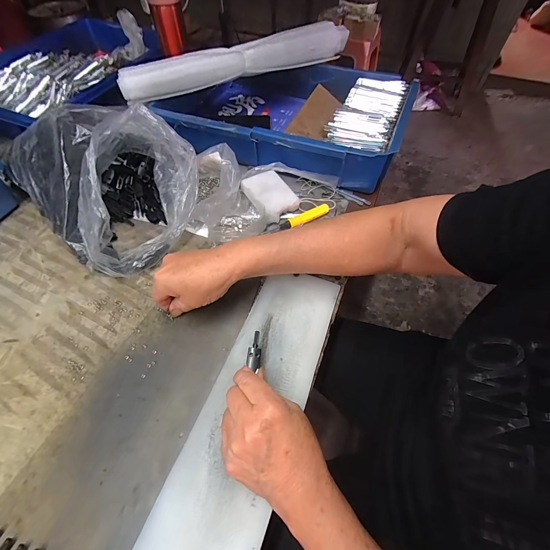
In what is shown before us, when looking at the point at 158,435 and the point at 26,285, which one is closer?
the point at 158,435

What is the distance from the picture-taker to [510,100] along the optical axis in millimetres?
1629

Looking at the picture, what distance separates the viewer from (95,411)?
0.285 m

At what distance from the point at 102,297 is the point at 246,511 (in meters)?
0.289

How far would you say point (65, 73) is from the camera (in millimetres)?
537

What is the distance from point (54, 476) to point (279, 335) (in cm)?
24.2

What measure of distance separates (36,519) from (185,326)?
0.653 feet

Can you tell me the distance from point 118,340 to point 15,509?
157 mm

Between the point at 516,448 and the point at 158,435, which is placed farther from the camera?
the point at 158,435

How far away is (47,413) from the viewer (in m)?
0.285

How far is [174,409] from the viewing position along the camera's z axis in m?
0.286

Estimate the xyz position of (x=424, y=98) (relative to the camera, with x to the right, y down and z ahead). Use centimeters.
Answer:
(85.5, -100.8, 161.6)

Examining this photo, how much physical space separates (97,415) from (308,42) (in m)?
0.661

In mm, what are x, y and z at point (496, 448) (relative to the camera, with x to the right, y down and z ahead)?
(157, 124, 197)

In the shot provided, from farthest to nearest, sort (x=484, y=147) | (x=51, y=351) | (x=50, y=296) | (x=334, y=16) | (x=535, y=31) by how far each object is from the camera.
(x=535, y=31) → (x=484, y=147) → (x=334, y=16) → (x=50, y=296) → (x=51, y=351)

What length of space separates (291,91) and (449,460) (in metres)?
0.663

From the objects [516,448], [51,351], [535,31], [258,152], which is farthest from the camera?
[535,31]

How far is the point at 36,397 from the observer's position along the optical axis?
29.4 centimetres

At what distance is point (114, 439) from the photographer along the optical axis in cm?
27.1

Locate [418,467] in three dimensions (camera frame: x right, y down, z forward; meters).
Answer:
(0.132, 0.176, 0.254)

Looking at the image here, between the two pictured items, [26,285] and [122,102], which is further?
[122,102]

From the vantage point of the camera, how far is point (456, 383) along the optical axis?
23.9 cm

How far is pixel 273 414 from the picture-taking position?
0.714ft
